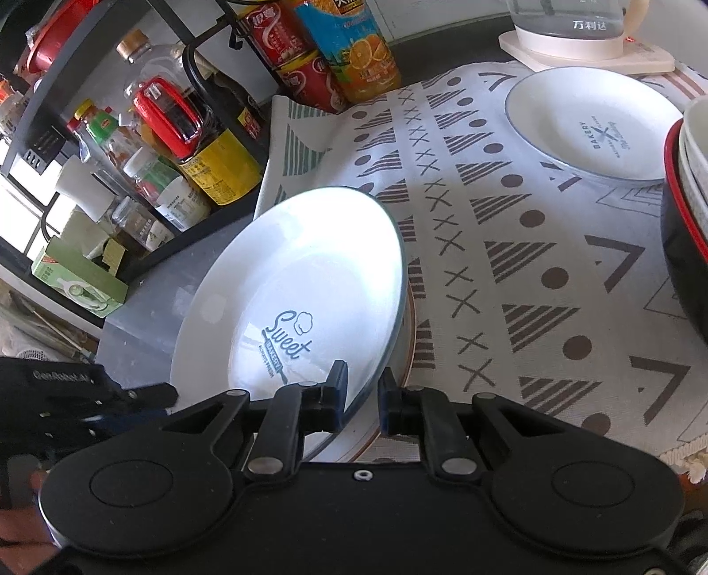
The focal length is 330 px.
what depth is the spot at pixel <452, 215> at
I need it in centimetres. Round it. Return JSON.
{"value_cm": 24}
Work out how far the spot at pixel <350, 26> is from the spot at pixel <129, 518>. I need it in centimetres. Round it. Return JSON.
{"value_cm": 42}
Does the camera see the spot at pixel <549, 390> from a shorter distance than the spot at pixel <350, 26>? Return JSON.
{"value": true}
Compare the spot at pixel <200, 192> with the spot at pixel <129, 518>: which one is closer to the camera? Return JSON.
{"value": "spot at pixel <129, 518>"}
depth of the spot at pixel <363, 28>
I need it in centimetres. Round it. Return JSON.
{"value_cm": 29}
